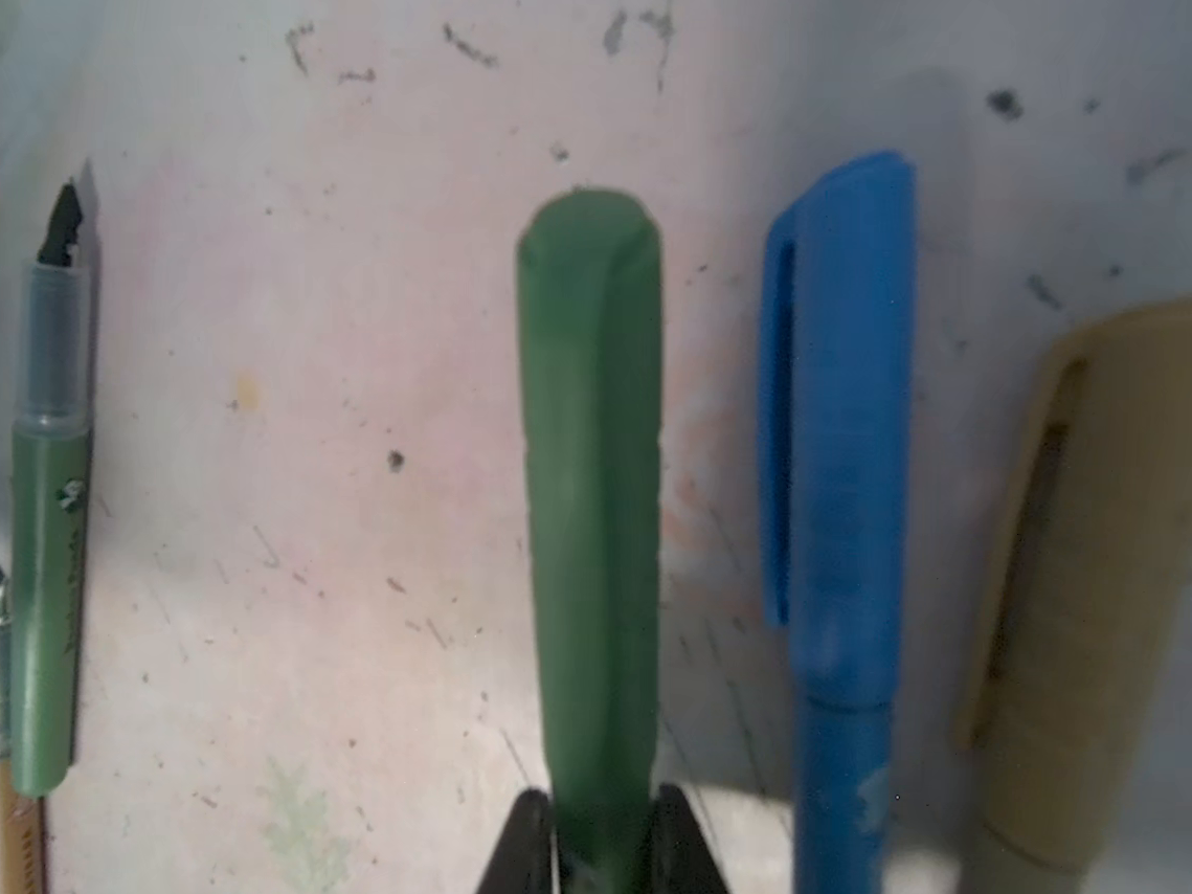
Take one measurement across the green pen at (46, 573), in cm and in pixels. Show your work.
Physical size ≈ 12.3 cm
Endpoints: (39, 796), (60, 190)
Size in the image = sqrt((60 - 39)^2 + (796 - 190)^2) = 606 px
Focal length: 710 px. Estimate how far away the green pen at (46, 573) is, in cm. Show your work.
Depth = focal length * physical size / size in the image = 710 * 12.3 / 606 = 14.4 cm
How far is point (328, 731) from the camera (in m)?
0.132
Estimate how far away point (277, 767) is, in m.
0.138
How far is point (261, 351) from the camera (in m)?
0.125
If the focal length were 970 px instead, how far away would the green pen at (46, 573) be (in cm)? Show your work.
Depth = focal length * physical size / size in the image = 970 * 12.3 / 606 = 19.7 cm
